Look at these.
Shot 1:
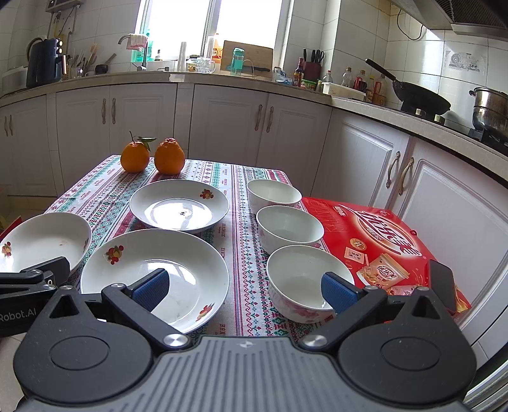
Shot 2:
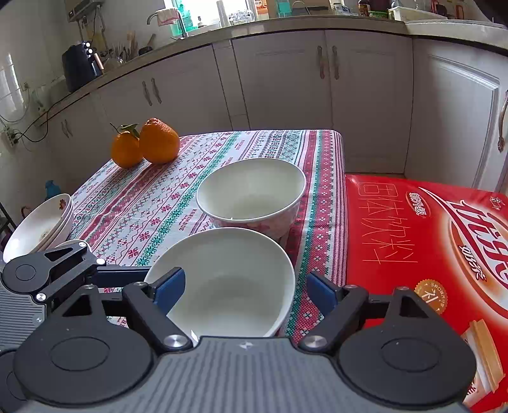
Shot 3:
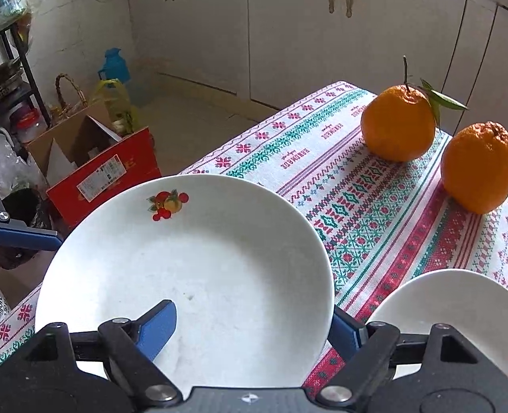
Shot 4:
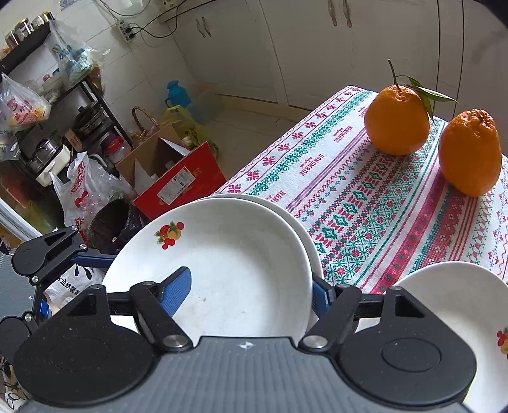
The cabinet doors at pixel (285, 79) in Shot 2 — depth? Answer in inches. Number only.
33.5
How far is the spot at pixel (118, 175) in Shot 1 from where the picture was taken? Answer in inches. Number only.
21.4
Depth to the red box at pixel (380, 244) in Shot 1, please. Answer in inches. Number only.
18.6
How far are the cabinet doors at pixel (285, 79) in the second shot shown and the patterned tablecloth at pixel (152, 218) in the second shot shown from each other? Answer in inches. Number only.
33.1
